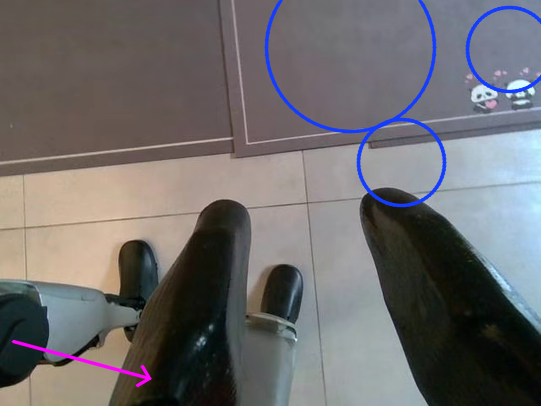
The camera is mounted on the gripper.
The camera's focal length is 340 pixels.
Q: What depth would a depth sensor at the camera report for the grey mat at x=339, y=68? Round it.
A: 62 cm
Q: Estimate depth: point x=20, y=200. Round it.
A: 67 cm
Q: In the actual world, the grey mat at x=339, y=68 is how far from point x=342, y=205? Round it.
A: 25 cm
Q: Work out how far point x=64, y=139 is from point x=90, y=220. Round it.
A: 17 cm
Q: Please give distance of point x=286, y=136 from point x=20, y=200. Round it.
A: 54 cm
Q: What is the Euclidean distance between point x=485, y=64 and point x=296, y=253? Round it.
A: 48 cm
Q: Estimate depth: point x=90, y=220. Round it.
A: 66 cm
